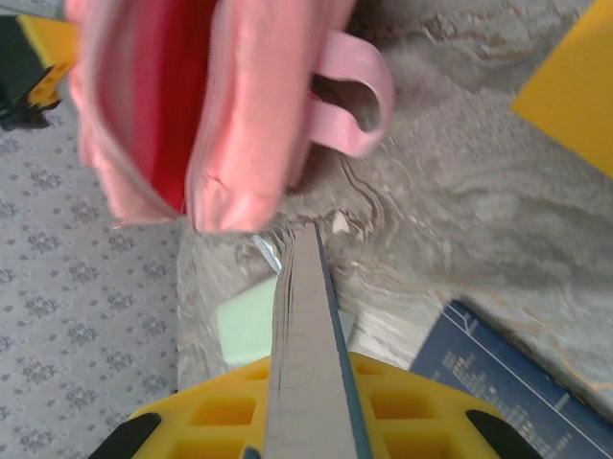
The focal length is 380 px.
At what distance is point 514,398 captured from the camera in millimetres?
177

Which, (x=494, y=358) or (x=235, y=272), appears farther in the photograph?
(x=235, y=272)

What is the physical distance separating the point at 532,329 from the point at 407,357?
0.086m

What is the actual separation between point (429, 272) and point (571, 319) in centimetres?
8.0

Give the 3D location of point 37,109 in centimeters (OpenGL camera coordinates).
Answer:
(-17.8, 7.9, -24.6)

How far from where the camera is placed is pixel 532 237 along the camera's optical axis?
180 millimetres

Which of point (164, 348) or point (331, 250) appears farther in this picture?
point (164, 348)

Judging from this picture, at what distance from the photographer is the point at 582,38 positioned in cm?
14.6

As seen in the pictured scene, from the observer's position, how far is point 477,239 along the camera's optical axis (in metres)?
0.205

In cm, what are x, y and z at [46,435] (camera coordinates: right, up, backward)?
(-45.0, -35.7, -64.6)

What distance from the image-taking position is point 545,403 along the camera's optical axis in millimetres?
167

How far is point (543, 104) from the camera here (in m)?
0.157

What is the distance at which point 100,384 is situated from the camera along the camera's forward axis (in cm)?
69.7

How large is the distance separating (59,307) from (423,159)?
0.703m

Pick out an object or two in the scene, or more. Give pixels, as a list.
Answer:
- backpack (240,104)

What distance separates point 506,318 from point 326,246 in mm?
161

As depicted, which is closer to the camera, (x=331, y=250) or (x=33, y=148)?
(x=331, y=250)

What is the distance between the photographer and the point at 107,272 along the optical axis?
720mm
